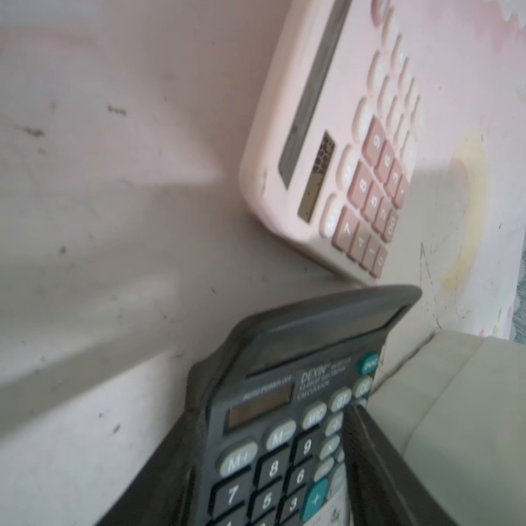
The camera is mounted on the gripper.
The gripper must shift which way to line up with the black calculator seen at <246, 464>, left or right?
Left.

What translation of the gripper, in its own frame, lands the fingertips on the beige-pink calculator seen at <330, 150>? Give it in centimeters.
2.3 cm right; 7.0 cm up; 6.1 cm forward.

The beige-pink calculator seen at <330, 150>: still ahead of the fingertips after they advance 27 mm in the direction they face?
Yes.

